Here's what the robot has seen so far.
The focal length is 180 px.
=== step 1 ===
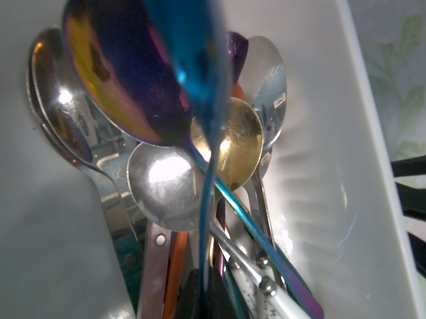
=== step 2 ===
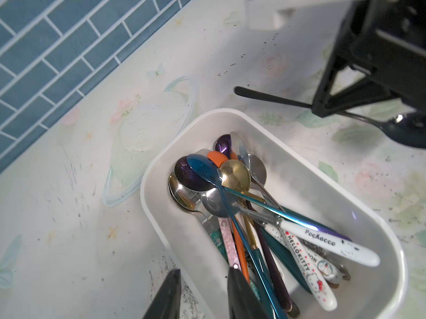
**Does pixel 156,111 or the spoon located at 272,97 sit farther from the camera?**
Pixel 156,111

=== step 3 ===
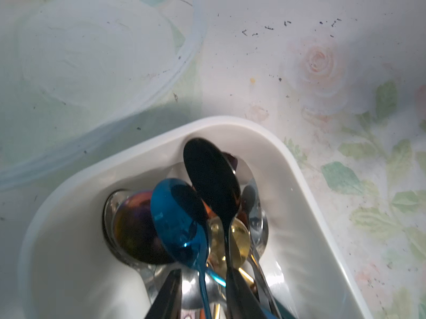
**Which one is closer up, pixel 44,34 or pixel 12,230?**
Pixel 12,230

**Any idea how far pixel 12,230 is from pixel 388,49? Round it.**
Approximately 43 centimeters

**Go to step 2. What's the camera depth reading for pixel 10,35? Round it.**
Approximately 33 centimeters

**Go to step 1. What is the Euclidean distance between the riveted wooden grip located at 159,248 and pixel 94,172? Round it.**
Approximately 5 centimeters

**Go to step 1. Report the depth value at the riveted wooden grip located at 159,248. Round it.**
Approximately 9 centimeters

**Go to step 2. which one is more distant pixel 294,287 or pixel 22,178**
Pixel 22,178

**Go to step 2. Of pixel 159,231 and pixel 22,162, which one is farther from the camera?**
Pixel 22,162

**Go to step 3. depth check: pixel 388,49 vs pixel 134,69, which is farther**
Pixel 388,49

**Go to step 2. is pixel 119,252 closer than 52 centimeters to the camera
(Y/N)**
Y

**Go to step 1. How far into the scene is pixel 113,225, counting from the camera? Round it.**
Approximately 9 centimeters

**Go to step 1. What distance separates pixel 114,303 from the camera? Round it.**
Approximately 10 centimeters

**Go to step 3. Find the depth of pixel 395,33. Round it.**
Approximately 25 centimeters

